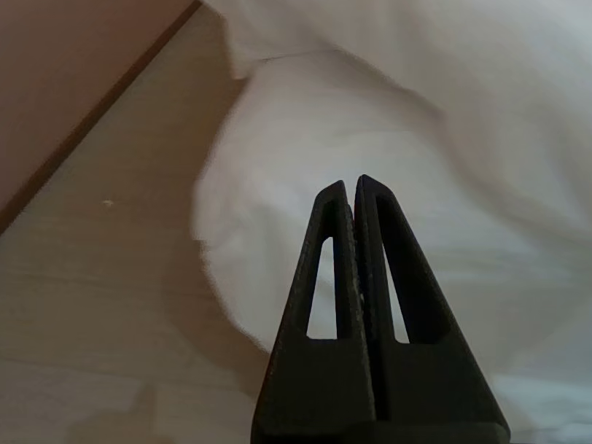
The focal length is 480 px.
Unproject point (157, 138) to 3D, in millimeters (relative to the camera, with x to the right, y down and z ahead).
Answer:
(-387, -235, 1346)

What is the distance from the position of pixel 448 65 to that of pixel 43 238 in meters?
1.029

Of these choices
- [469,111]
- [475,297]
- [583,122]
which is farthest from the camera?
[475,297]

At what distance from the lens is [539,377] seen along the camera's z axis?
1.538 feet

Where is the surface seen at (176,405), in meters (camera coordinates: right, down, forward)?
(-0.206, 0.317, 0.825)

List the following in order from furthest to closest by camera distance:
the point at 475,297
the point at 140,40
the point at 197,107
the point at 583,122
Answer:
the point at 140,40 > the point at 197,107 > the point at 475,297 > the point at 583,122

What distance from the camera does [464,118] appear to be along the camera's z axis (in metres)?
0.368

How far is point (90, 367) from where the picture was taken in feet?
2.881

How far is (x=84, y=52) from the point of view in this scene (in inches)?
53.52

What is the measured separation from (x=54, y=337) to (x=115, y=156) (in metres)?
0.551

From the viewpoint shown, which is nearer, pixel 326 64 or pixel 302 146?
pixel 302 146

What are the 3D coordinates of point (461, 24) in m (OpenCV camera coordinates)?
(0.125, -0.149, 0.349)

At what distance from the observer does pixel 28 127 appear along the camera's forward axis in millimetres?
1178

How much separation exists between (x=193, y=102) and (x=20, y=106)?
48.2 centimetres

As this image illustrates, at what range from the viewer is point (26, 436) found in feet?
2.622

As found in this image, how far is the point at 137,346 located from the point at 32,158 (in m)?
0.616

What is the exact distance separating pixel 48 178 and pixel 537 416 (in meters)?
1.209

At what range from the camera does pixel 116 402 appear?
833 millimetres

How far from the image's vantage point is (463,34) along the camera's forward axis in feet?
1.141

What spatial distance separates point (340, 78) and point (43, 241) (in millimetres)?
884

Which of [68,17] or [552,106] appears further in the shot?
[68,17]

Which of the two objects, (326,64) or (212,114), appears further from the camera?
(212,114)

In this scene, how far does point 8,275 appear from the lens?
1029mm
